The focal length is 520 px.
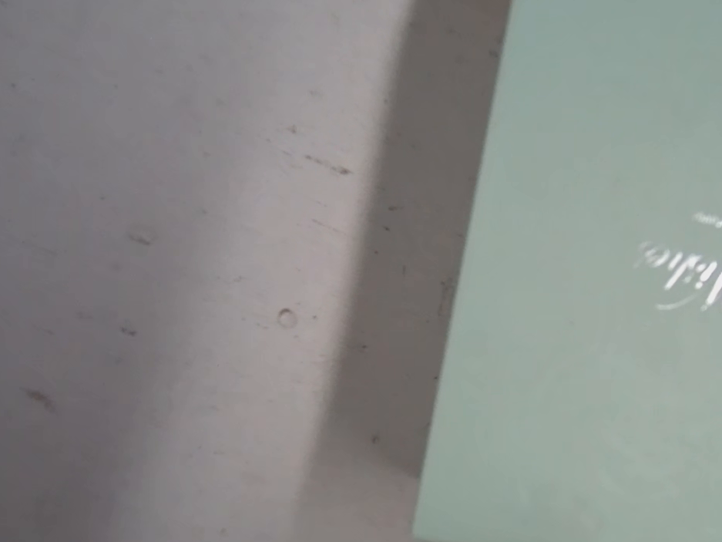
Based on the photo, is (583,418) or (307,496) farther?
(307,496)

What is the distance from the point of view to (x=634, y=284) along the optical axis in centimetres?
7.6

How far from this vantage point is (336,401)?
10.4 cm

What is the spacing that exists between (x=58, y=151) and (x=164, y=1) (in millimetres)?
33

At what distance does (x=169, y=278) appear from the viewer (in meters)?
0.111

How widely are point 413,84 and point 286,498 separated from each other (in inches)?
3.18

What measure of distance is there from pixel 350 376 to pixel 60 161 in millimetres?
66

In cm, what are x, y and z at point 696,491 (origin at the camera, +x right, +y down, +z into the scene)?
(5.4, 3.3, 7.1)

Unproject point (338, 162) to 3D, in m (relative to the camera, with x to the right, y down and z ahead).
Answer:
(-0.003, -0.020, 0.110)

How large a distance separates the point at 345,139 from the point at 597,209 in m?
0.053

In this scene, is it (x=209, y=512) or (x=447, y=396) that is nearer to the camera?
(x=447, y=396)

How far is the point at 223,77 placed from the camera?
114 millimetres

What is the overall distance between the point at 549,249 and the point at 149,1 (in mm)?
89

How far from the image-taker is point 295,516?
0.333 feet

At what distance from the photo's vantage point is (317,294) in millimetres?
107

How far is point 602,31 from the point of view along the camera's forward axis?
8.0 centimetres

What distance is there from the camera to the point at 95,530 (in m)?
0.107

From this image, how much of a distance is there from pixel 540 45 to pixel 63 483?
4.43 inches

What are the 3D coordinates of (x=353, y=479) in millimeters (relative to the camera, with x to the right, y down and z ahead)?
(-1, 38, 101)

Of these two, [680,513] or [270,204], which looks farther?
[270,204]

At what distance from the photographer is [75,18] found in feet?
0.389
